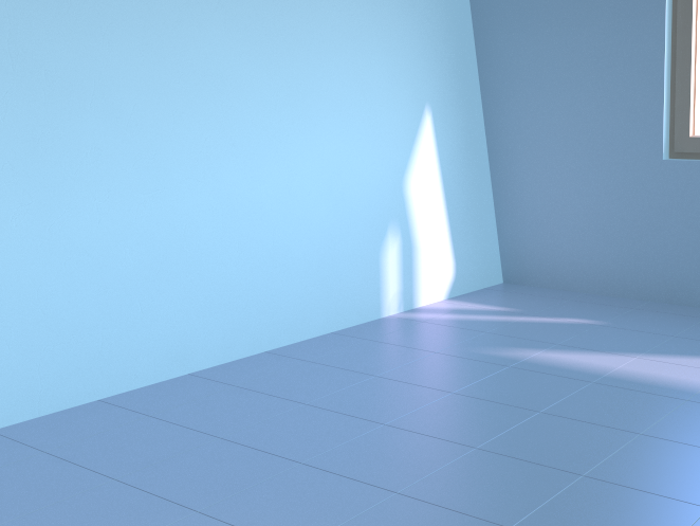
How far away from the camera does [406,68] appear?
4603 mm

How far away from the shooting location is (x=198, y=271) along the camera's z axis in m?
3.67

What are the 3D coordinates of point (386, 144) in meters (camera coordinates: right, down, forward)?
(0.18, -0.57, 4.46)

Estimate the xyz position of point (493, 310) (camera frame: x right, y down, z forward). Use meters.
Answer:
(0.70, 0.23, 4.55)

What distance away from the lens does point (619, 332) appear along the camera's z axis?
4071 mm

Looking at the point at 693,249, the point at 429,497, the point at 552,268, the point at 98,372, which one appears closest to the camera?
the point at 429,497

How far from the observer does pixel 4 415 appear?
317cm

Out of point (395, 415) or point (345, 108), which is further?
point (345, 108)

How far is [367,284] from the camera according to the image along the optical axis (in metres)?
4.38

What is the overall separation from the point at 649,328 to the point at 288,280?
161 cm

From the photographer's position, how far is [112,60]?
3333mm

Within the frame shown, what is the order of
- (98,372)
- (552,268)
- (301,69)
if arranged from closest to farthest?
(98,372), (301,69), (552,268)

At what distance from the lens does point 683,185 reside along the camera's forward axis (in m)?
4.43

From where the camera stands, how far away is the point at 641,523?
7.57 ft

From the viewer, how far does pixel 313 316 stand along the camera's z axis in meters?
4.15

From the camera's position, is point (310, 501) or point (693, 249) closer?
point (310, 501)

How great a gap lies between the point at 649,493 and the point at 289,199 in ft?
6.65

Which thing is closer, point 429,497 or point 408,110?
point 429,497

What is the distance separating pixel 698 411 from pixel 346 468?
122 cm

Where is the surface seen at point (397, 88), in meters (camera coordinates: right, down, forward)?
(0.23, -0.85, 4.54)

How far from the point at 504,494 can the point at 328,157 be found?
2.04 m

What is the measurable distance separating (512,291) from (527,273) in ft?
0.60

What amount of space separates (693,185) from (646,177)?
0.24 meters
